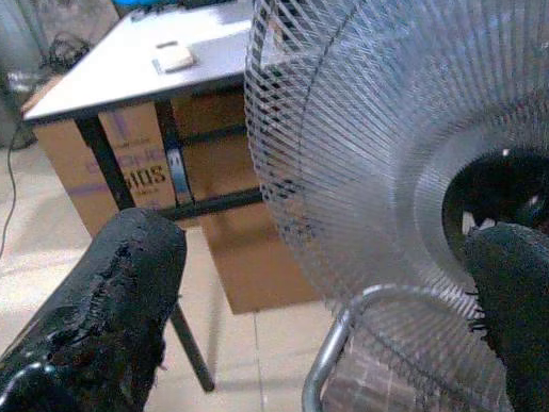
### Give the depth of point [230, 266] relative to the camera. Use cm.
100.5 centimetres.

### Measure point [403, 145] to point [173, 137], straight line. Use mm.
607 millimetres.

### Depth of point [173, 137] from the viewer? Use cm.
77.4 centimetres.

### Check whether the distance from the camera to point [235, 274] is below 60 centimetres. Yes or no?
No.

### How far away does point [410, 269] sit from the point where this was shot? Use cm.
25.9 centimetres.

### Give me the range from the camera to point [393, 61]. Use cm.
20.8 centimetres.

